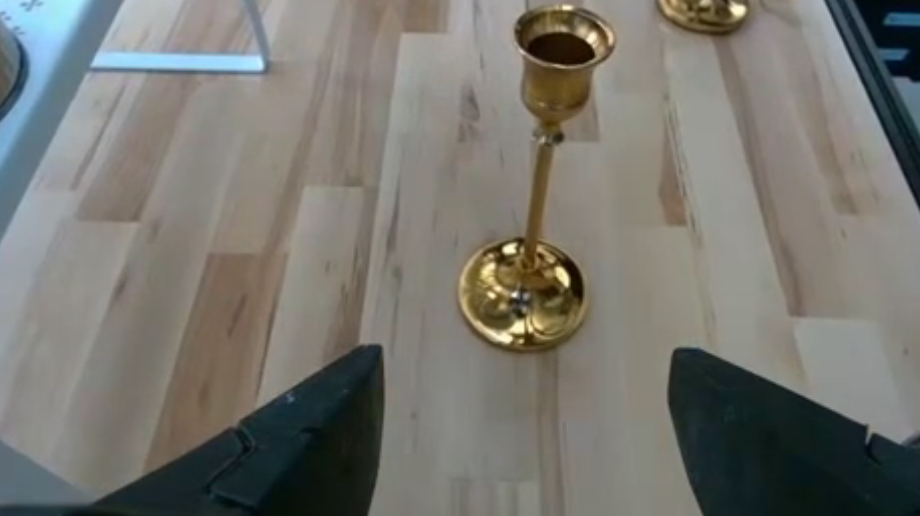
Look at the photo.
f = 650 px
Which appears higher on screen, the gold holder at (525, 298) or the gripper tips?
In the 2D image, the gold holder at (525, 298) appears higher than the gripper tips.

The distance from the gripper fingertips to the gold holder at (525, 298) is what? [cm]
Around 21.8 centimeters to the gold holder at (525, 298).

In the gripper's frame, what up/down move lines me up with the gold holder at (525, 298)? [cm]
Go 6.7 centimeters down.

